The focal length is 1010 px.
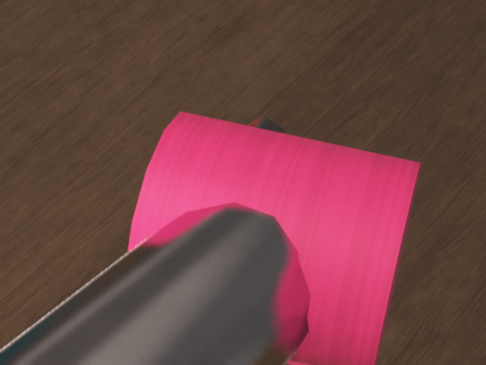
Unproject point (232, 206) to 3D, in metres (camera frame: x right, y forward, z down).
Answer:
(-0.004, 0.440, 0.010)

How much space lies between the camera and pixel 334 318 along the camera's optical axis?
17.13 inches

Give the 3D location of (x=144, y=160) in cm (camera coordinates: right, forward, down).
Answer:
(-20.6, 210.6, -4.5)

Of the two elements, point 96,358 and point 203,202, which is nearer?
point 96,358

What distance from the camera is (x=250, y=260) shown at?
16.40 inches

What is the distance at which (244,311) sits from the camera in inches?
15.76

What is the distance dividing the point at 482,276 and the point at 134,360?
5.392ft

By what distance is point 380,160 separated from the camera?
46.2cm

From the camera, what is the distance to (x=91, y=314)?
0.37 m

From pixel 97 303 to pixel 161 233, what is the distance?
5.8cm

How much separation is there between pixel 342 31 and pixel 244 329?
2.00 metres

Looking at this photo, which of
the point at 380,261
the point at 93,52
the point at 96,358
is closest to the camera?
the point at 96,358

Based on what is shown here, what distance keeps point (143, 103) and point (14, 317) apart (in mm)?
577

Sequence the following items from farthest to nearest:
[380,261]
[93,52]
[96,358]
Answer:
[93,52]
[380,261]
[96,358]

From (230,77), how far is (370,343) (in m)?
1.84

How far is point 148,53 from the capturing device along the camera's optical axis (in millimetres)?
2301

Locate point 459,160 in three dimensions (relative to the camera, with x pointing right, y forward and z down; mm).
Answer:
(451, 2099, -47)

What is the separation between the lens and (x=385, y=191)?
442 mm

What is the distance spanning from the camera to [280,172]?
17.69 inches

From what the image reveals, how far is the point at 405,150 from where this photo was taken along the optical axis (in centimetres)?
211.7

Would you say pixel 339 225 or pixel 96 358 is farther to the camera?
pixel 339 225
